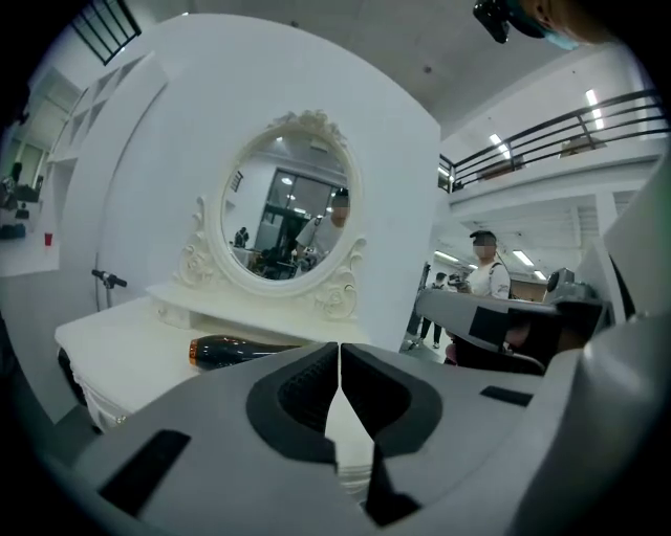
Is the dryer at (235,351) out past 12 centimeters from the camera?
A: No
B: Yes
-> B: Yes
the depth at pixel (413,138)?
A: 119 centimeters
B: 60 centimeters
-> B: 60 centimeters
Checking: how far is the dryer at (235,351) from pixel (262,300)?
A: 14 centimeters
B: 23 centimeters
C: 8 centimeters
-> B: 23 centimeters
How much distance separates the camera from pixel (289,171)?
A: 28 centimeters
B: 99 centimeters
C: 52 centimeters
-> C: 52 centimeters
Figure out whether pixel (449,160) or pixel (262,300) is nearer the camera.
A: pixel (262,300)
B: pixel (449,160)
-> A: pixel (262,300)
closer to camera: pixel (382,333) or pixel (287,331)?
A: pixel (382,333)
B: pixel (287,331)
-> B: pixel (287,331)
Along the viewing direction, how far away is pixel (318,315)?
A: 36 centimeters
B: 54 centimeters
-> B: 54 centimeters
